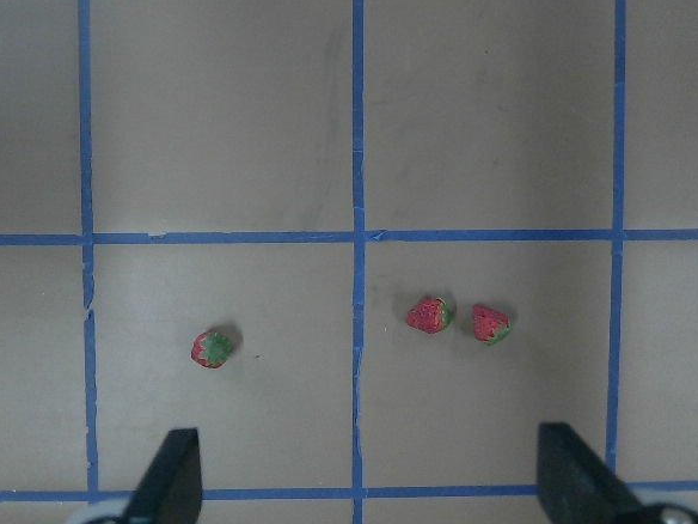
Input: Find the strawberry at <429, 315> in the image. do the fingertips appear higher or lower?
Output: Lower
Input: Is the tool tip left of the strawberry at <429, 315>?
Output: Yep
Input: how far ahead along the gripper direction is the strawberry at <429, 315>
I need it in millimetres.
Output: 318 millimetres
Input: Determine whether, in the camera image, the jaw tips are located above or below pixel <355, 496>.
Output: Above
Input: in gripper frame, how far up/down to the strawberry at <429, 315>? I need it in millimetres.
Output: Down 42 millimetres
